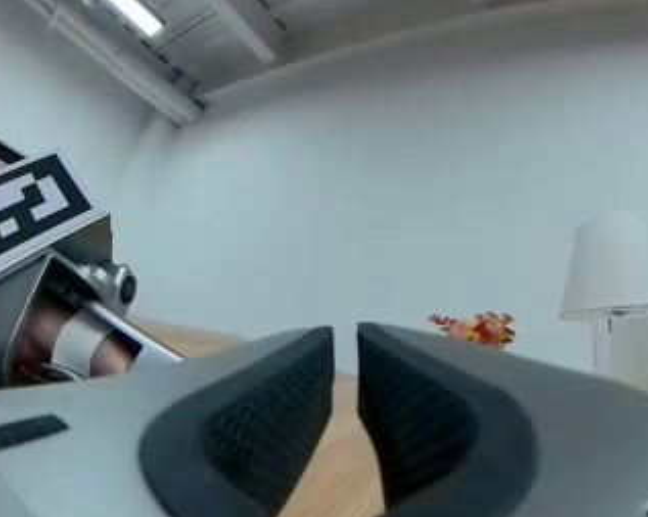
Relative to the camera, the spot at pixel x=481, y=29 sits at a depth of 1.3 meters.
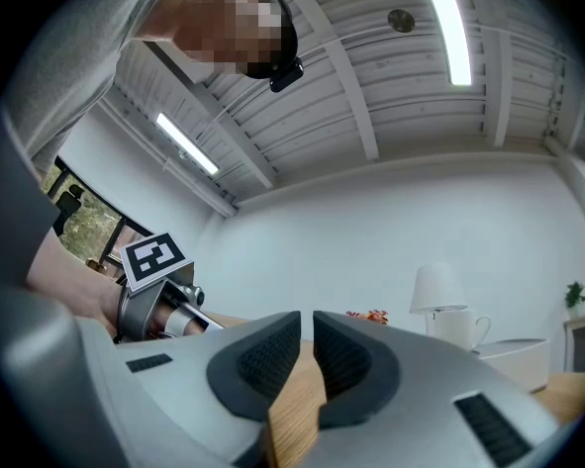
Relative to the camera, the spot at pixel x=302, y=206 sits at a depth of 2.0 meters.
